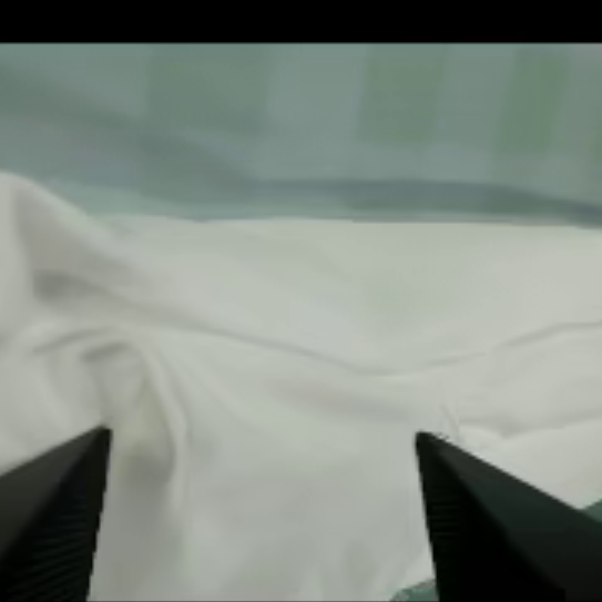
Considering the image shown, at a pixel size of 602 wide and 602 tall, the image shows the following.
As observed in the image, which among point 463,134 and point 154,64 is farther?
point 463,134

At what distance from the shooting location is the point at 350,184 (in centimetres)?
27.2

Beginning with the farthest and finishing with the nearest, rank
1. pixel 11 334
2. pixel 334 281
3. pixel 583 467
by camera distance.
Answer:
pixel 583 467 > pixel 334 281 > pixel 11 334

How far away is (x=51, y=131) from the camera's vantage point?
193 millimetres

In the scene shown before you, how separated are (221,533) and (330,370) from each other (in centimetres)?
7.2

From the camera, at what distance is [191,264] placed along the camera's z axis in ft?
0.78

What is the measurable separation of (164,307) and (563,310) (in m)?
0.24

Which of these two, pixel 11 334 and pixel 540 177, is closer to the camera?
pixel 11 334

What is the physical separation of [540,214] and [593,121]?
0.05 meters

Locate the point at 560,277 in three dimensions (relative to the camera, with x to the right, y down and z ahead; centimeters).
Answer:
(12.6, -1.1, 39.4)

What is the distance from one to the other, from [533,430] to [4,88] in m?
0.33

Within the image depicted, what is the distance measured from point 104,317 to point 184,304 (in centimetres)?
2.6

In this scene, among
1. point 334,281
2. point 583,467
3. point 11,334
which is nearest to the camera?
point 11,334

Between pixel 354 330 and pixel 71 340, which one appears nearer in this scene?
pixel 71 340

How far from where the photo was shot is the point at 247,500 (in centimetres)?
28.9

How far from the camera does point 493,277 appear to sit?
13.95 inches

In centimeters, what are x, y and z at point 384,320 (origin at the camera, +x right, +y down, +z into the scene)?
(3.2, 0.8, 31.1)

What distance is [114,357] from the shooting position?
0.23 m

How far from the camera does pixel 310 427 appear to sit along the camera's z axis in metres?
0.30

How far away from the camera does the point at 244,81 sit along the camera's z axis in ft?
0.75

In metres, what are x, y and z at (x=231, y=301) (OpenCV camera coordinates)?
(-0.022, 0.000, 0.254)

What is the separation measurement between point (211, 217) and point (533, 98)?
160 millimetres

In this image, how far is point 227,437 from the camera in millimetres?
271
